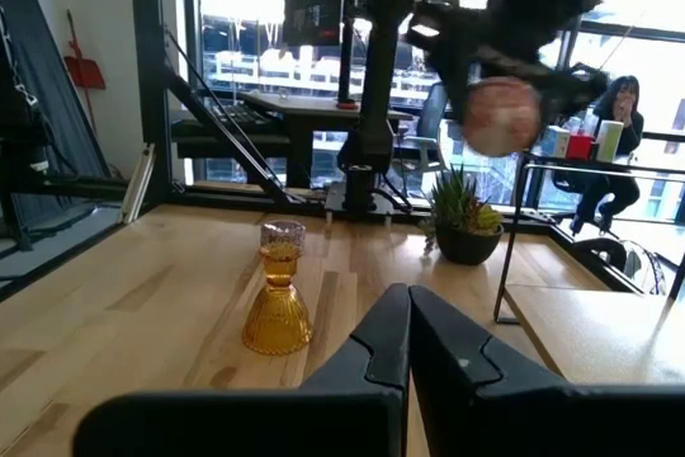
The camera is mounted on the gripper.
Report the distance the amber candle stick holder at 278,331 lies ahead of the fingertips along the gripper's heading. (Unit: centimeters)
23.0 cm
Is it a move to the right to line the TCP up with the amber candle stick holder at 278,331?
no
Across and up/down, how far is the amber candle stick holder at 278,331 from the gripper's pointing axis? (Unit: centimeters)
left: 9.9 cm and down: 16.8 cm
